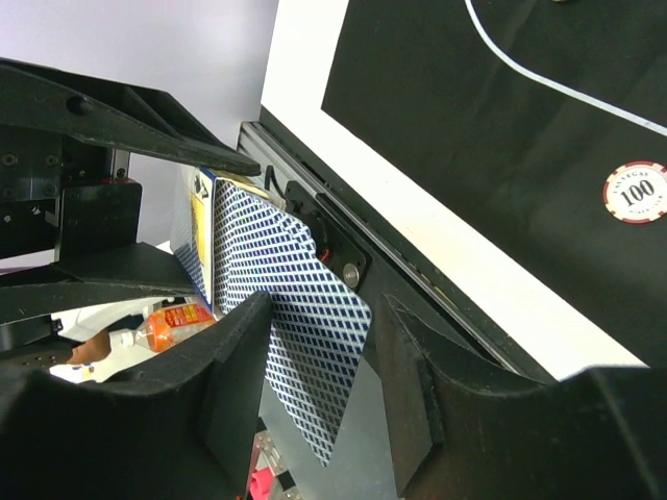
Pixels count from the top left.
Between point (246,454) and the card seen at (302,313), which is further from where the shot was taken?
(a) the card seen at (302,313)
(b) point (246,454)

(a)

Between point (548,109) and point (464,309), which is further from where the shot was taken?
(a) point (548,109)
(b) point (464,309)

(b)

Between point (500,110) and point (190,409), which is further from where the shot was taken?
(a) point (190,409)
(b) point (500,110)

(b)

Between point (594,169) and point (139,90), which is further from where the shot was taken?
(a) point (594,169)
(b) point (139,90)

(a)

